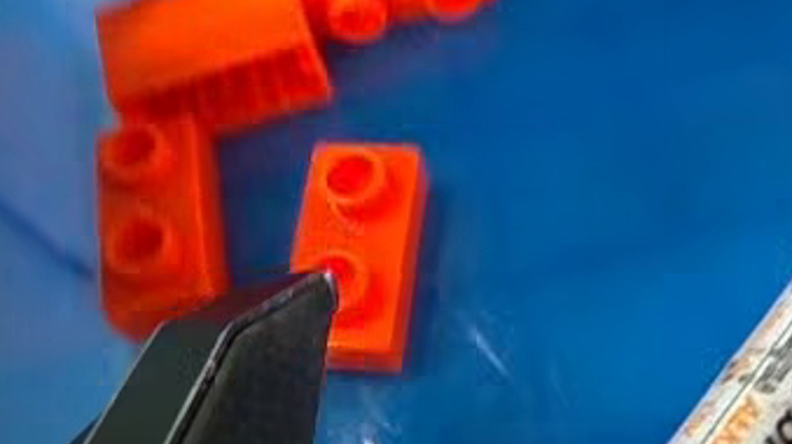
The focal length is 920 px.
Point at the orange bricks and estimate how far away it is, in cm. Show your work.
Pixel: (363, 248)
Endpoints: (292, 246), (417, 264)
Span in the image = sqrt((417 - 292)**2 + (264 - 246)**2) = 126 px
True span ~ 1.8 cm
Distance = focal length * true span / span in the image = 920 * 1.8 / 126 = 13.1 cm
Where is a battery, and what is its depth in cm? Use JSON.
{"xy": [748, 433], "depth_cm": 11.8}
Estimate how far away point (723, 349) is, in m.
0.132
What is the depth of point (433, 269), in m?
0.140
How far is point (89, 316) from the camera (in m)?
0.136
